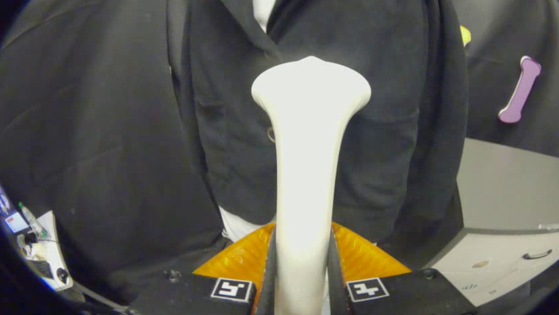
What's the z-distance of the black jacket at (353, 41) from the camera?
A. 105 millimetres B. 195 millimetres
=> B.
What's the z-distance of pixel (445, 179) from the camera?
A. 108 millimetres B. 226 millimetres
=> B.
What's the z-distance of pixel (477, 141) from the camera?
A. 2513 millimetres B. 1293 millimetres C. 665 millimetres D. 342 millimetres
=> D.
What's the z-distance of the white garment steamer at (305, 162) from the camera?
A. 70 millimetres B. 37 millimetres C. 134 millimetres
=> C.
What's the z-distance of pixel (380, 111) from the camera?
A. 432 millimetres B. 215 millimetres
=> B.
What's the z-distance of pixel (425, 239) from the camera?
A. 188 millimetres B. 265 millimetres
=> B.
